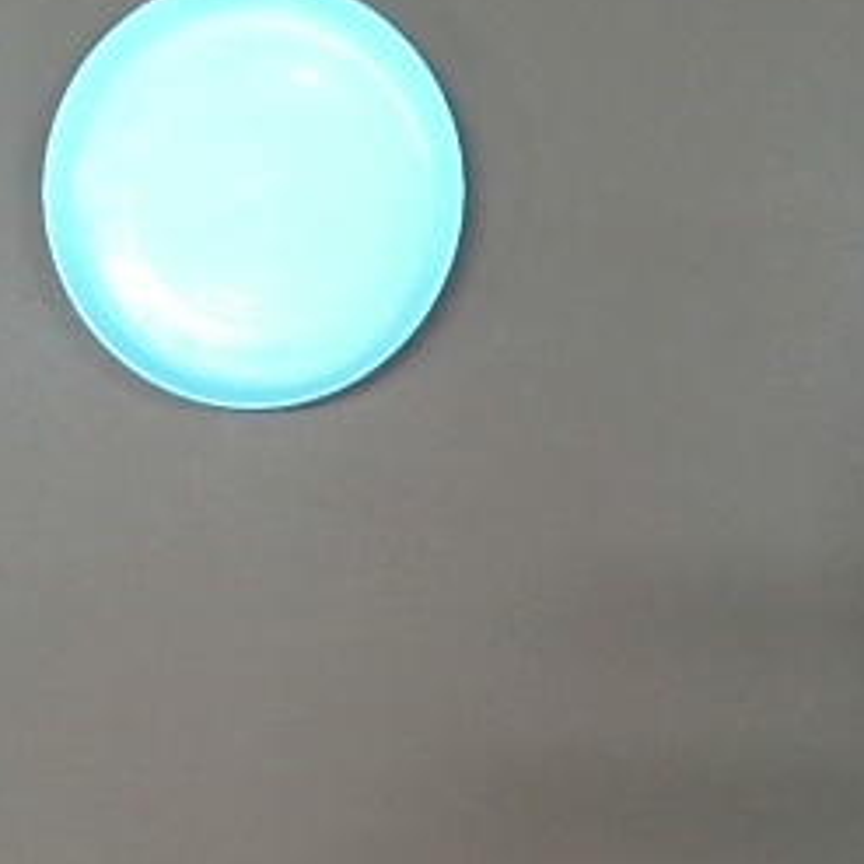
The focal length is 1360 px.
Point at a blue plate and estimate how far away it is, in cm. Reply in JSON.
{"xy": [253, 148], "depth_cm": 60.2}
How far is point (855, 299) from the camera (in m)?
0.608
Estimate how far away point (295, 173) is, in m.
0.603
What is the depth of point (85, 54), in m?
0.605
